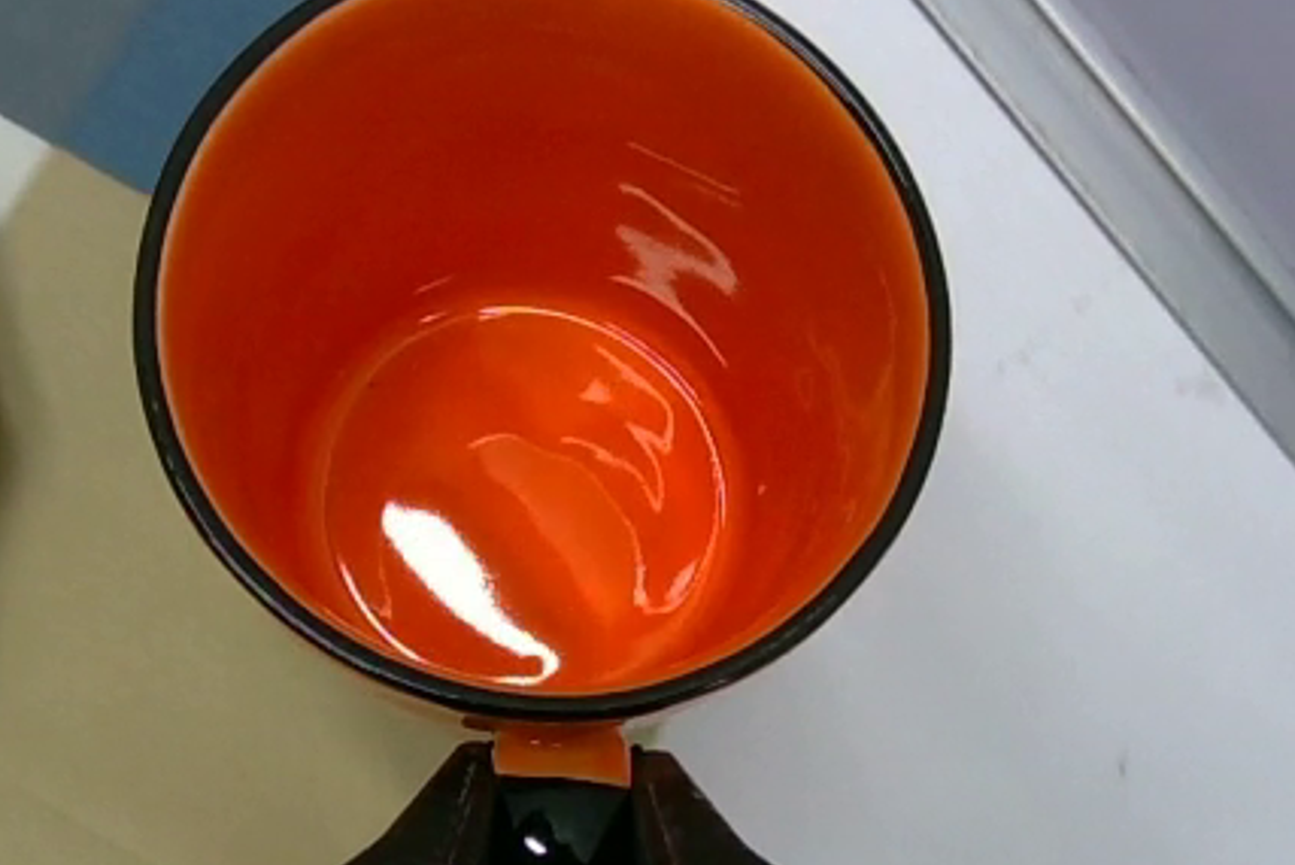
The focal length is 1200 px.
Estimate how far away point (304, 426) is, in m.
0.16
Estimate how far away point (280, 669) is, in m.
0.25
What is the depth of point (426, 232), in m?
0.16
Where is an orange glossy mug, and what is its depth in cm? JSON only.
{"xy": [544, 301], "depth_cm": 17.4}
